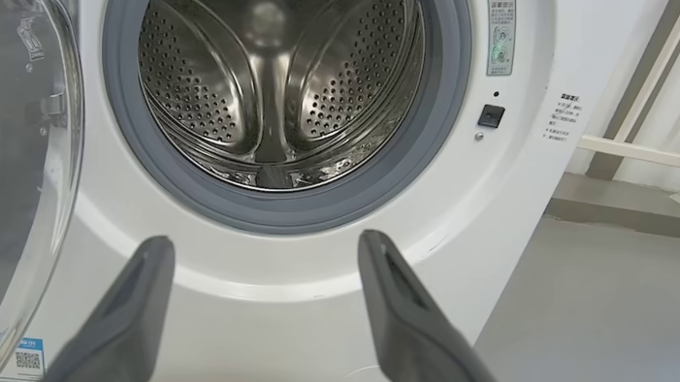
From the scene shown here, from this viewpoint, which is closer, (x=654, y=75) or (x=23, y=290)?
(x=23, y=290)

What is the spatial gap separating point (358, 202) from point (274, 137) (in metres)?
0.323

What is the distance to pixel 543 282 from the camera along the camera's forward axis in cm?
112.6

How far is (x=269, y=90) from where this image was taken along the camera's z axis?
0.742 metres

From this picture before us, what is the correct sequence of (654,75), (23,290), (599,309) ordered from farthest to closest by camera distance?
(654,75), (599,309), (23,290)

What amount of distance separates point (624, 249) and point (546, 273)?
361 millimetres

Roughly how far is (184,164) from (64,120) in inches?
8.94

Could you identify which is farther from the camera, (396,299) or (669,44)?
(669,44)

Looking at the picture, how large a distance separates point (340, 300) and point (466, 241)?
0.489 feet

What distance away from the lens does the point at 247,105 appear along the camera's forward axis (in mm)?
750

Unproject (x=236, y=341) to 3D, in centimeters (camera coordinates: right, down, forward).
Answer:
(-11.9, 17.3, 54.5)

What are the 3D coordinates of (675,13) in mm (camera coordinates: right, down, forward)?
(891, -475, 1325)

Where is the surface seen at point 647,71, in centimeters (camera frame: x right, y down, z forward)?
(86.2, -33.9, 141.4)

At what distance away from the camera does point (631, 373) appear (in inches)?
36.66

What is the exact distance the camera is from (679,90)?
1457mm

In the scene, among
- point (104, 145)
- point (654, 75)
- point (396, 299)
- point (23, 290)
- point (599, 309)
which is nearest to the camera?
point (396, 299)

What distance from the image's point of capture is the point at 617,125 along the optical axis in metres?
1.505

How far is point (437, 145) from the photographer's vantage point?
48.6 cm

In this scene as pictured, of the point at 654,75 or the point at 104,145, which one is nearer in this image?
the point at 104,145

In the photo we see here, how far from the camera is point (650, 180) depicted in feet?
5.317

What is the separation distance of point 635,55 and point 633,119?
0.202 meters

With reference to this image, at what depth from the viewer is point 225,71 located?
0.717 m

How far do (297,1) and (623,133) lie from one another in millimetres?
1228
